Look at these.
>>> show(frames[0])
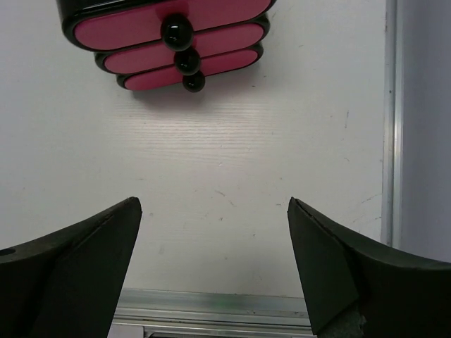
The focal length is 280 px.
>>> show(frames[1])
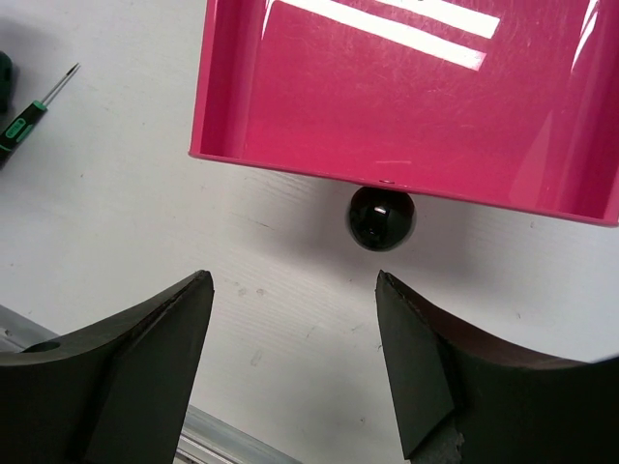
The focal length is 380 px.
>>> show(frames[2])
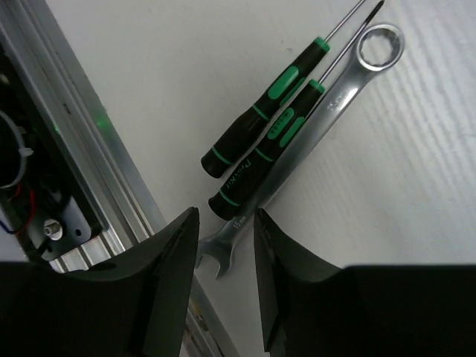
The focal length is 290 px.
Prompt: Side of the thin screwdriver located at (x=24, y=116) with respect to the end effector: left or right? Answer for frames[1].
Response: left

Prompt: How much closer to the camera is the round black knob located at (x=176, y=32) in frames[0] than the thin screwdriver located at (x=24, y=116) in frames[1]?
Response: 9.3 centimetres

